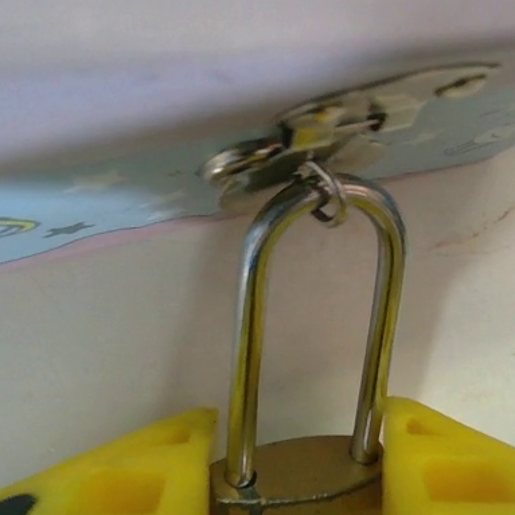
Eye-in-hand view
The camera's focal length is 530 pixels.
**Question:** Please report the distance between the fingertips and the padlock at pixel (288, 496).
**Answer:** Distance is 1.8 cm.

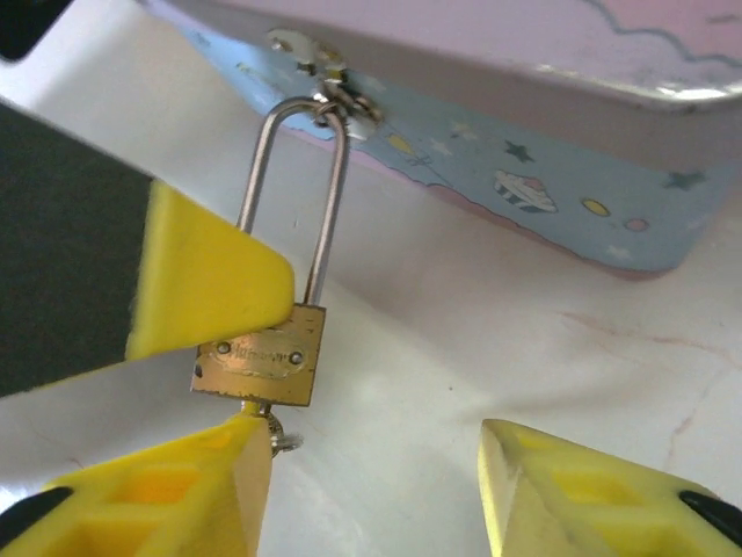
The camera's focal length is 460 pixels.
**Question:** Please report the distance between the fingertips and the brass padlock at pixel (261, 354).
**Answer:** Distance is 3.1 cm.

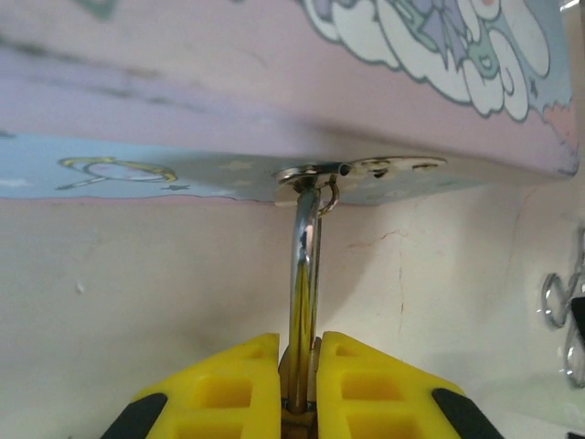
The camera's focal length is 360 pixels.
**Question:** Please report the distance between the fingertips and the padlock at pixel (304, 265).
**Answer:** Distance is 3.6 cm.

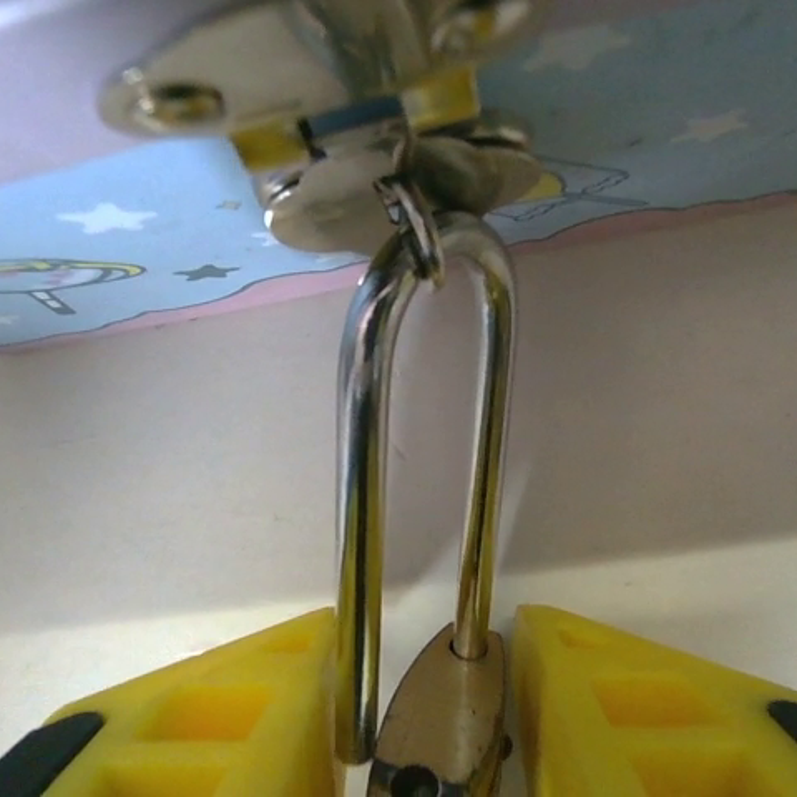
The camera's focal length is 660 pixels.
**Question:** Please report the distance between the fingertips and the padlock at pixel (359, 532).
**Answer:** Distance is 4.2 cm.

